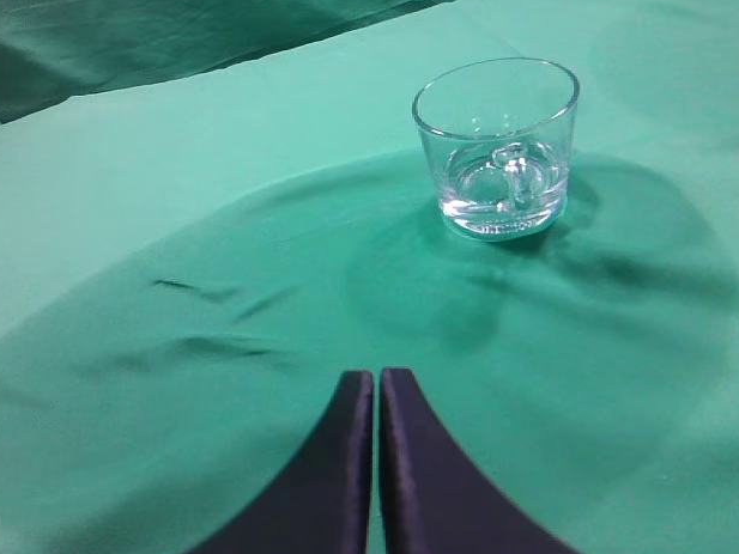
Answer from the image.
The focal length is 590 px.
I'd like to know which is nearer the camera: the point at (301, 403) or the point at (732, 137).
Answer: The point at (301, 403) and the point at (732, 137) differ in depth, and the closer of them is the point at (301, 403).
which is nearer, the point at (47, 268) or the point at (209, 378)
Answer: Of the point at (47, 268) and the point at (209, 378), the lower depth value goes to the point at (209, 378).
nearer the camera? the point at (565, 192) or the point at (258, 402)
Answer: Between the point at (565, 192) and the point at (258, 402), the one more in the foreground is the point at (258, 402).
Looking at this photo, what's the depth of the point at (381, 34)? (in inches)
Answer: The photo places the point at (381, 34) at a depth of 23.9 inches.
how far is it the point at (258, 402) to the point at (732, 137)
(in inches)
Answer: In the real scene, the point at (258, 402) and the point at (732, 137) are separated by 13.1 inches, point to point.
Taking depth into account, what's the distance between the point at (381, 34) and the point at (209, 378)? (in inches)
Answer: The point at (209, 378) lies at a distance from the point at (381, 34) of about 17.2 inches.
